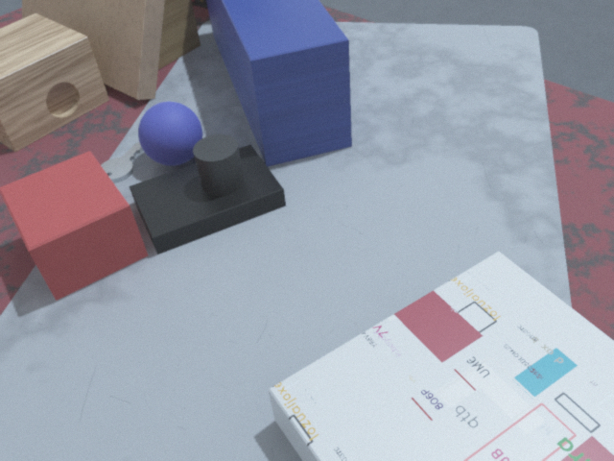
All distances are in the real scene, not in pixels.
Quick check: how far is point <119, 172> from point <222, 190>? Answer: about 3.5 inches
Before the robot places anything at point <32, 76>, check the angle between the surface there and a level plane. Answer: about 90°
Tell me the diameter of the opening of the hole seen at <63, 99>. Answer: about 1.1 inches
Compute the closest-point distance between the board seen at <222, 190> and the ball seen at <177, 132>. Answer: about 0.4 inches
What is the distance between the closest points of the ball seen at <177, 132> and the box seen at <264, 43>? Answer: about 1.4 inches
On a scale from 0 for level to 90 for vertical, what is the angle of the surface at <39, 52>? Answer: about 0°
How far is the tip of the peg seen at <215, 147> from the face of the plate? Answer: about 1.0 inches
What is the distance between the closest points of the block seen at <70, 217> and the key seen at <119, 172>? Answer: about 0.8 inches
